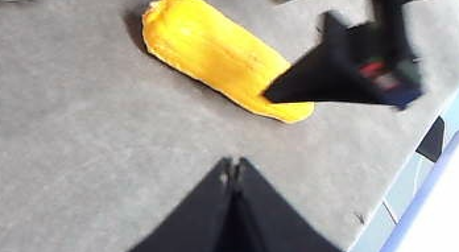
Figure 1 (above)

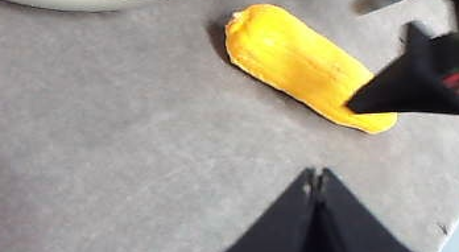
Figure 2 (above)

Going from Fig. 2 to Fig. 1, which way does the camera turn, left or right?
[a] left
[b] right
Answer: [b] right
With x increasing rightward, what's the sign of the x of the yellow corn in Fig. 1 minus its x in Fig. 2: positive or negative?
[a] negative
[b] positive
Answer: [a] negative
